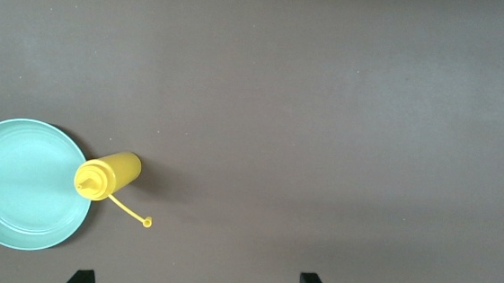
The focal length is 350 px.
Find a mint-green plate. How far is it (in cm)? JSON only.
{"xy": [20, 198], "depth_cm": 53.5}
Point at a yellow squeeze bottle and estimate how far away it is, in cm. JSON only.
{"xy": [101, 176], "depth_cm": 38.9}
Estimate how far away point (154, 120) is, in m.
0.531
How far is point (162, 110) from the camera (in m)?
0.530
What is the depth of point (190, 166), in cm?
53.8
